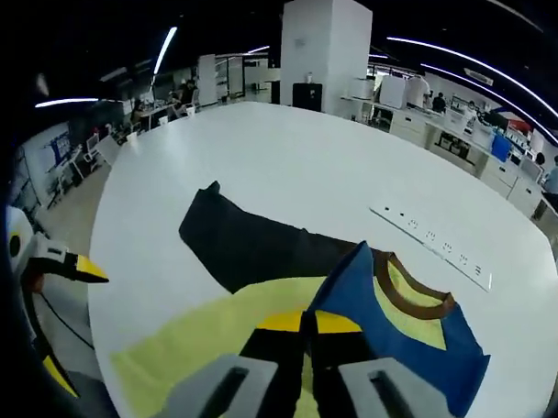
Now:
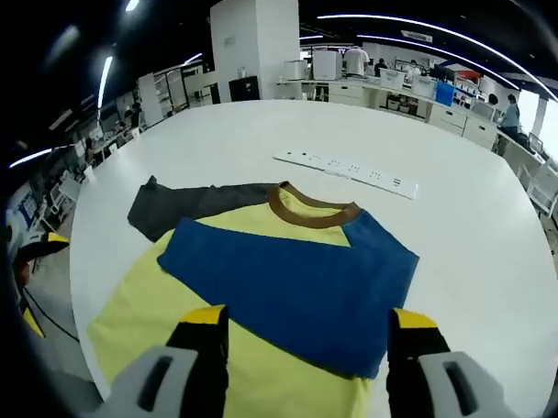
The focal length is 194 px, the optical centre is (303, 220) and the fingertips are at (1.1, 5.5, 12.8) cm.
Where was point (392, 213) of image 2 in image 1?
[473, 304]
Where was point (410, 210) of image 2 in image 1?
[486, 303]
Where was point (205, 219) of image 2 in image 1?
[305, 280]
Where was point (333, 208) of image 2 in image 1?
[435, 297]
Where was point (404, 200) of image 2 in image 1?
[482, 292]
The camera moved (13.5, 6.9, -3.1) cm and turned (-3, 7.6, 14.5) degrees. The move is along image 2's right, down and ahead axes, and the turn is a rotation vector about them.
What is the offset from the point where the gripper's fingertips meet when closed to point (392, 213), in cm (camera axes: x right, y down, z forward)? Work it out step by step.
In image 1: (473, 304)
Lens distortion: too large to triangulate
Estimated depth ≈ 26.8 cm
Right of the camera ≈ 13.2 cm
Down from the camera ≈ -1.1 cm
Offset = (right, down, depth) − fingertips = (13.2, -1.1, 26.8) − (1.1, 5.5, 12.8) = (12.1, -6.6, 14.0) cm
Between the fingers? no
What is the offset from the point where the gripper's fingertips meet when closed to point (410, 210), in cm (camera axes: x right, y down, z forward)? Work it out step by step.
In image 1: (486, 303)
Lens distortion: too large to triangulate
Estimated depth ≈ 27.0 cm
Right of the camera ≈ 16.7 cm
Down from the camera ≈ -1.5 cm
Offset = (right, down, depth) − fingertips = (16.7, -1.5, 27.0) − (1.1, 5.5, 12.8) = (15.6, -7.0, 14.2) cm
Between the fingers? no
